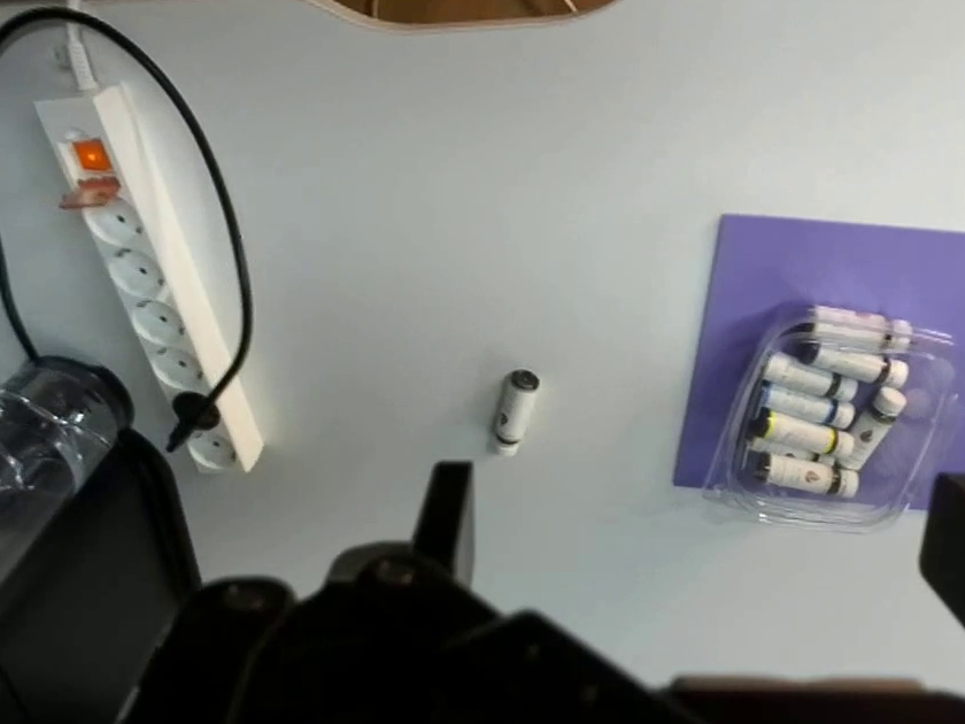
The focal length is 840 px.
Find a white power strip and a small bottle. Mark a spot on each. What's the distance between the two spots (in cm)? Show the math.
White power strip: pixel (89, 123), depth ≈ 56.5 cm
Small bottle: pixel (875, 418), depth ≈ 67.2 cm
Difference across the image ≈ 60.3 cm
Depth difference = 67.2 - 56.5 = 10.7 cm
Distance = sqrt(difference across the image^2 + depth difference^2) = sqrt(60.3^2 + 10.7^2) = 61.2 cm
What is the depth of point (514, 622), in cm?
9.8
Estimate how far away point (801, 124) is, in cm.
56.5
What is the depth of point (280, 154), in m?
0.608
